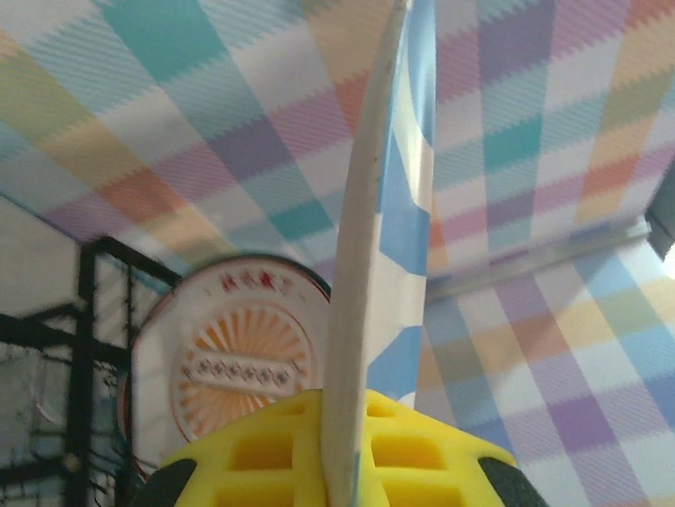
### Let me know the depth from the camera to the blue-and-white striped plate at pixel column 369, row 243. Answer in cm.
It's about 6.6cm away.

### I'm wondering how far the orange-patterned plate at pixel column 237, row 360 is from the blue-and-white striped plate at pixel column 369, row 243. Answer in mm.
Straight line: 296mm.

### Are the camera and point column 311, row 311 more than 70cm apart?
No

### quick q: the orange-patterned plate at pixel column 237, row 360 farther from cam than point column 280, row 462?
Yes

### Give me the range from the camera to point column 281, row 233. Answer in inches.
Roughly 28.1in from the viewpoint.

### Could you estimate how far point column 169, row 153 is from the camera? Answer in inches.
20.9in.

